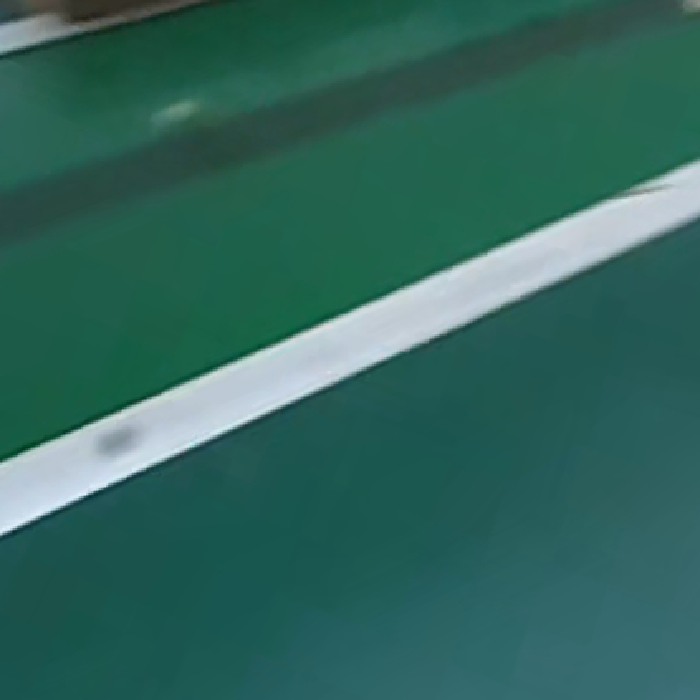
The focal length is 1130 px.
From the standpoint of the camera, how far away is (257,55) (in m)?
1.003

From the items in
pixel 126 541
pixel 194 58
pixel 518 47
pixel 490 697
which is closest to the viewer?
pixel 126 541

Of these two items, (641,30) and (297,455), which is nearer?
(297,455)

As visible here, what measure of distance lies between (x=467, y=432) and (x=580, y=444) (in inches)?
2.37

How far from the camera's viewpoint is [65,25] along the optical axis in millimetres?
884

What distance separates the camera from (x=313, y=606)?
0.558 metres

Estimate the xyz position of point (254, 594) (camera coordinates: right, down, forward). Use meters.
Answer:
(-0.046, 0.116, 0.546)

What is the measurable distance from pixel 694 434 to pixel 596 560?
0.083m

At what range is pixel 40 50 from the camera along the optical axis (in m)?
0.879

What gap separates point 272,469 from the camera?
21.89 inches

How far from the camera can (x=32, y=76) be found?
88.9cm

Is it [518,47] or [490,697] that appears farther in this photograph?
[518,47]

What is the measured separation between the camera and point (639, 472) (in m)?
0.596

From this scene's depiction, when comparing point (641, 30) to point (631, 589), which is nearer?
point (631, 589)

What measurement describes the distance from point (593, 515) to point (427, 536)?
8.8 centimetres

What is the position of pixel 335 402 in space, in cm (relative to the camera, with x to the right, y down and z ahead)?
(-0.8, 2.6, 57.4)

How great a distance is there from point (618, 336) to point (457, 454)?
10.8 centimetres

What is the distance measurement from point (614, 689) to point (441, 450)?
0.143 meters

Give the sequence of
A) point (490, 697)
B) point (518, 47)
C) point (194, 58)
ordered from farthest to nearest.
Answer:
point (194, 58), point (518, 47), point (490, 697)

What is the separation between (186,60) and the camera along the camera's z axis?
96.6 centimetres

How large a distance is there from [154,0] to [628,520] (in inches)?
23.01

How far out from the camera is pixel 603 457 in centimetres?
59.8

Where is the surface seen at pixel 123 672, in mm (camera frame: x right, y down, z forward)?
(-101, 143, 511)
